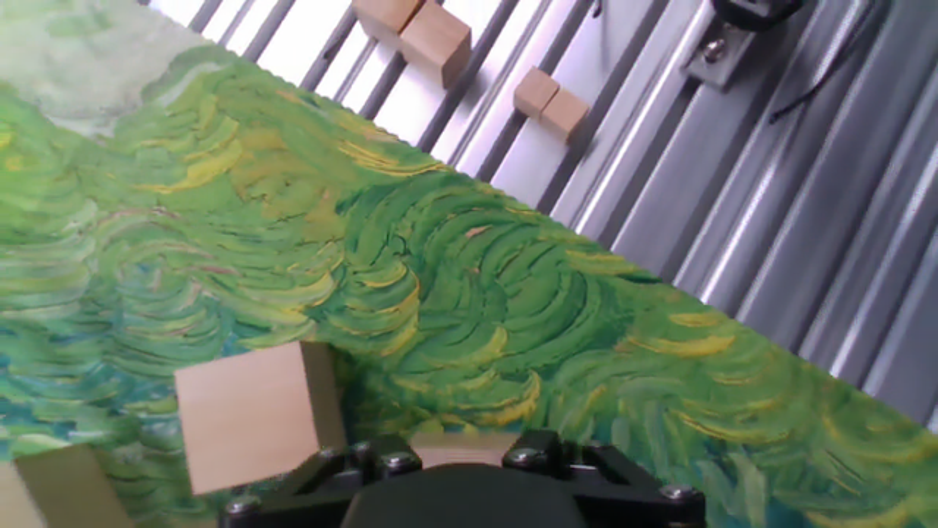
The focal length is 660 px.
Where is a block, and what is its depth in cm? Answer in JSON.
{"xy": [258, 398], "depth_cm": 31.1}
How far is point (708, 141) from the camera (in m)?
0.390
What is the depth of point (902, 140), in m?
0.389
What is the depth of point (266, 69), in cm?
39.7
